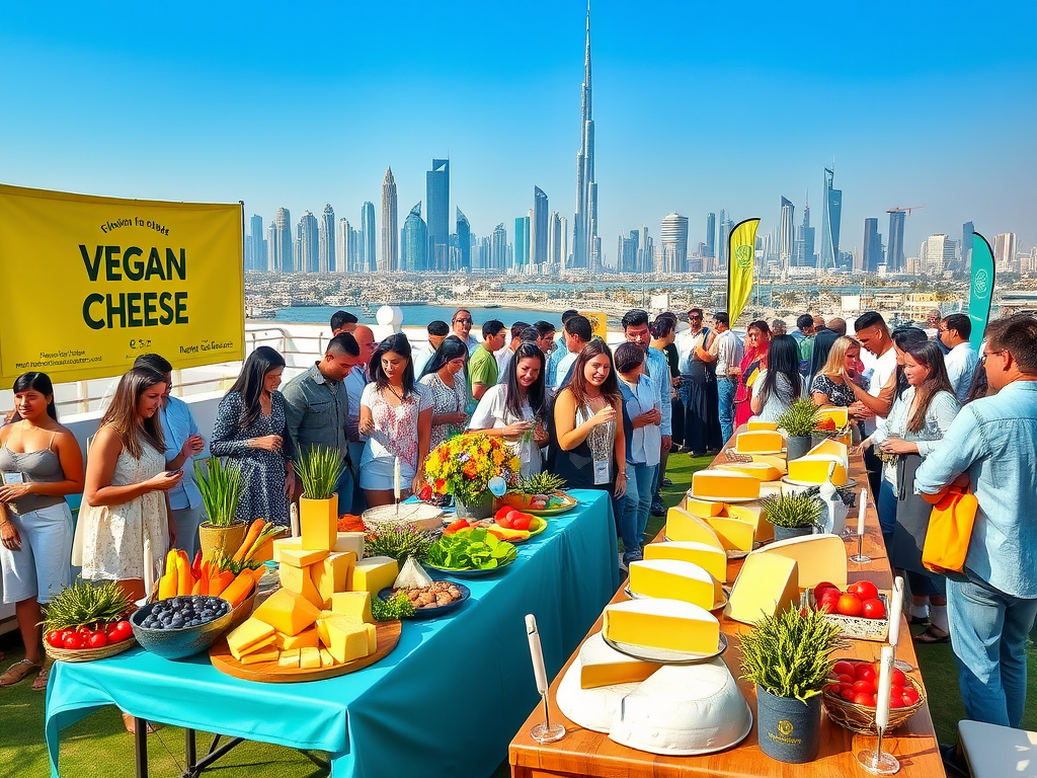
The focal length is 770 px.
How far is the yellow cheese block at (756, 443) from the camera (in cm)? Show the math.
Edge pixels: (736, 442), (783, 441)
Actual span ~ 28.9 cm
Span in the image = sqrt((783 - 736)**2 + (442 - 441)**2) = 47 px
Distance = focal length * actual span / span in the image = 770 * 28.9 / 47 = 473.5 cm
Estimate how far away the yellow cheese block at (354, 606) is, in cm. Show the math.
Edge pixels: (330, 606), (370, 606)
Actual span ~ 12.4 cm
Span in the image = 370 - 330 = 40 px
Distance = focal length * actual span / span in the image = 770 * 12.4 / 40 = 238.7 cm
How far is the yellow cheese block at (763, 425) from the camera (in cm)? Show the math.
Edge pixels: (747, 424), (777, 424)
Actual span ~ 19.9 cm
Span in the image = 777 - 747 = 30 px
Distance = focal length * actual span / span in the image = 770 * 19.9 / 30 = 510.8 cm
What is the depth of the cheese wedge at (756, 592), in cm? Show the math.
Edge pixels: (729, 593), (799, 593)
Actual span ~ 21.5 cm
Span in the image = 799 - 729 = 70 px
Distance = focal length * actual span / span in the image = 770 * 21.5 / 70 = 236.5 cm
